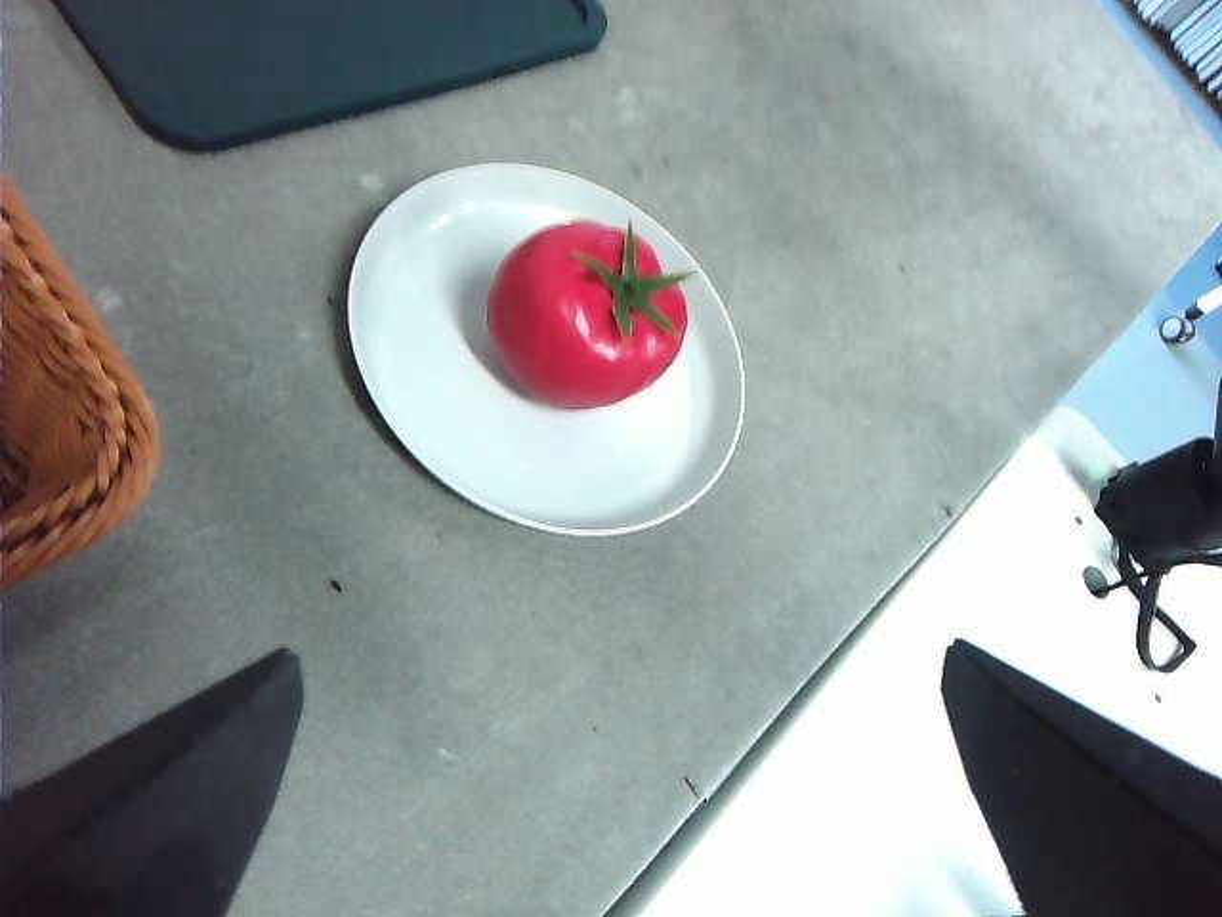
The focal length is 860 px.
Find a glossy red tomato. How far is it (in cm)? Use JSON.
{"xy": [577, 316], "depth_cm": 33.9}
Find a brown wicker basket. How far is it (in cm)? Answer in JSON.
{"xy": [58, 409], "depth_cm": 25.9}
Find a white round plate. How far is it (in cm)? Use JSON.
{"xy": [442, 402], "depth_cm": 36.6}
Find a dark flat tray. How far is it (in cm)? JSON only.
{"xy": [308, 58], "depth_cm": 40.2}
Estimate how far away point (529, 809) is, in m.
0.320
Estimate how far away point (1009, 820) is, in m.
0.104
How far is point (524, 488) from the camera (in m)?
0.368
